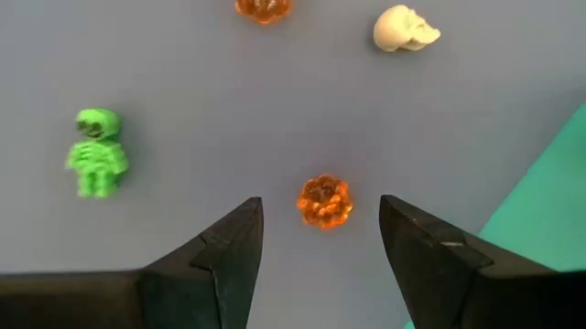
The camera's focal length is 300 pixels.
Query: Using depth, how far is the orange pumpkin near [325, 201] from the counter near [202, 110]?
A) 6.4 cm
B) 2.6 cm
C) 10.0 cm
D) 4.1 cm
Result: A
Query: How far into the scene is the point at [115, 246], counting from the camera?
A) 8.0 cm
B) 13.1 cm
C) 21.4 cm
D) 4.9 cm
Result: B
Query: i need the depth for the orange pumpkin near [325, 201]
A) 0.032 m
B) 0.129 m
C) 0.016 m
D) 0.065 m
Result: B
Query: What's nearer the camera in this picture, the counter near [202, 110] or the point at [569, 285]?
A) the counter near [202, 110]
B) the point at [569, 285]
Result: B
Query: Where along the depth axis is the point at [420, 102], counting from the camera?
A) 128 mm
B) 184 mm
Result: A
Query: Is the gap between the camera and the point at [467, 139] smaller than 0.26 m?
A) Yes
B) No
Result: A
